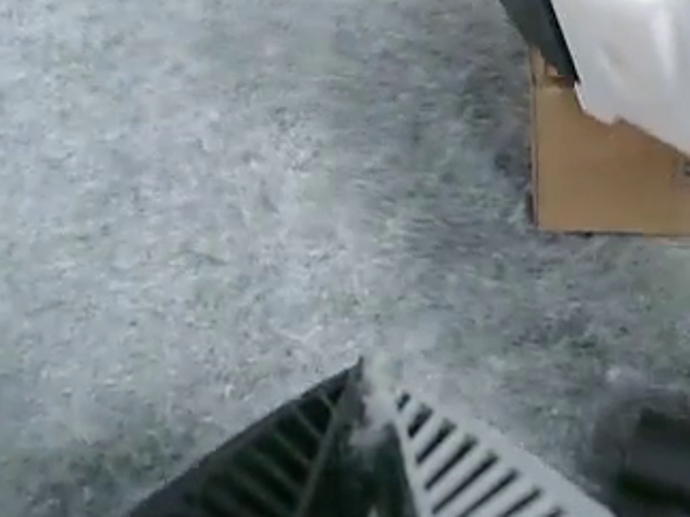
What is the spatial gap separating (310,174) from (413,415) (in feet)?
0.511

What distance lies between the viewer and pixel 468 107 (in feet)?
0.904

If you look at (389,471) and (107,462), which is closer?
(389,471)

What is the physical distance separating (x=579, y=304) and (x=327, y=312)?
6.1cm

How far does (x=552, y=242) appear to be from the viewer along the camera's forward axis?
24.1 centimetres

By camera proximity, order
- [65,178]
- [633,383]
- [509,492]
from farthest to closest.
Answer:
1. [65,178]
2. [633,383]
3. [509,492]

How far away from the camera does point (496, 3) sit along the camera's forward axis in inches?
11.99

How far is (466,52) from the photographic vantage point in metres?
0.291

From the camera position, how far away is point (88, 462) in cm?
21.9

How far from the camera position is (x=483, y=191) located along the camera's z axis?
0.255 m

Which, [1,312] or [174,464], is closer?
[174,464]

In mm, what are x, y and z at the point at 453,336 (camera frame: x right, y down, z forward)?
(26, 19, 227)

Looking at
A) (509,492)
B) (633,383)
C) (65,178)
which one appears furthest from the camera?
(65,178)

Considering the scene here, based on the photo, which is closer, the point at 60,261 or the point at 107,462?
the point at 107,462

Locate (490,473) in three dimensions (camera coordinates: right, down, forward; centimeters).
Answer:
(1.6, 2.4, 10.6)

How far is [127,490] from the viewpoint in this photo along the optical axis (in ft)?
0.699

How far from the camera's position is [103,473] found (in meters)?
0.216

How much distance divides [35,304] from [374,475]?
15.5 centimetres

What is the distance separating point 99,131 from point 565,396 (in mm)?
157

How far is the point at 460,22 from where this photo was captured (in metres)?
0.300

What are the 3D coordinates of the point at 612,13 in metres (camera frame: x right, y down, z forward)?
(0.046, -0.042, 0.163)

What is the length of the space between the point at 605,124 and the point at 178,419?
0.116 meters

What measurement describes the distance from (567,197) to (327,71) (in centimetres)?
9.7
